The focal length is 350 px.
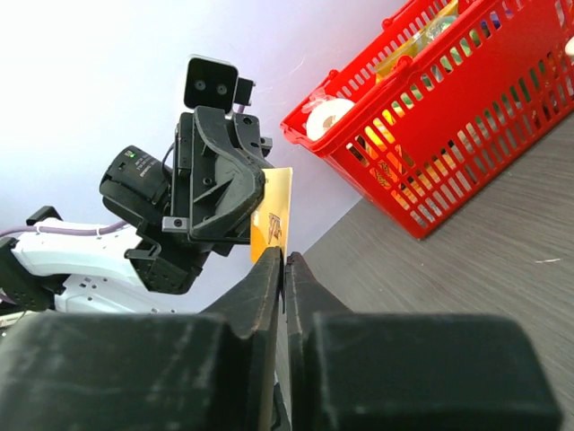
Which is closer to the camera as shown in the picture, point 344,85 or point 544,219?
point 544,219

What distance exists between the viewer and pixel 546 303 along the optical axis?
35.2cm

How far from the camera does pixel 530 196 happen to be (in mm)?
460

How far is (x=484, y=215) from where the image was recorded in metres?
0.493

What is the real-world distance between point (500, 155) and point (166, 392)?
22.99 inches

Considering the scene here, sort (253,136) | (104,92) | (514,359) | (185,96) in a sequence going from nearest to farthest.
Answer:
1. (514,359)
2. (253,136)
3. (185,96)
4. (104,92)

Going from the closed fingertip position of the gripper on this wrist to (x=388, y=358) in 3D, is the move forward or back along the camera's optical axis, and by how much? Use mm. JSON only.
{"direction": "back", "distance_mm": 117}

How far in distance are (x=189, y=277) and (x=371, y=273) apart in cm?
31.8

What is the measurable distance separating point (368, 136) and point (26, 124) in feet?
2.066

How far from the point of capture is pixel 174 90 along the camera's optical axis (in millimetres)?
691

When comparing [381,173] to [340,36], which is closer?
[381,173]

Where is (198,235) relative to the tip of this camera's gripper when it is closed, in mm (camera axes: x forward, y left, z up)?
(86, 57, 4)

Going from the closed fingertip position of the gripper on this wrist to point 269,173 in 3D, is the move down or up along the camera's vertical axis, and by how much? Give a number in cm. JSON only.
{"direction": "up", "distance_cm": 3.9}

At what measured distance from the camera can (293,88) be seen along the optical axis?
73.9 centimetres

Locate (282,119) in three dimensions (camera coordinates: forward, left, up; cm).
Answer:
(75.4, 1.4, 20.4)

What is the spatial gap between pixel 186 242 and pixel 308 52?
544 millimetres

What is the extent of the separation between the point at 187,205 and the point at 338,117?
39.5 cm

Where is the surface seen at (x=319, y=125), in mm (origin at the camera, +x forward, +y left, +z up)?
(616, -55, 157)

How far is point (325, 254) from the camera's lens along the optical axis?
0.716 meters

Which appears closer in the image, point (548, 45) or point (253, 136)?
point (253, 136)

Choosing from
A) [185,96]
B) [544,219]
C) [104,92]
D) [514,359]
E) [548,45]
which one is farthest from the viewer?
[104,92]

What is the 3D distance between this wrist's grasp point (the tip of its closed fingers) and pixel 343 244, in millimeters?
558

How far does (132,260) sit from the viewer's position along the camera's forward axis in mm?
368

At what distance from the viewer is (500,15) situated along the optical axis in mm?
420

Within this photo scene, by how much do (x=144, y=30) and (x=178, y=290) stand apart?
52.5cm

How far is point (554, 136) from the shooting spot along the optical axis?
0.504 metres

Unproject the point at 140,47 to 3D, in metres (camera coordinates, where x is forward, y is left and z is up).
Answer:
(0.655, 0.279, 0.316)
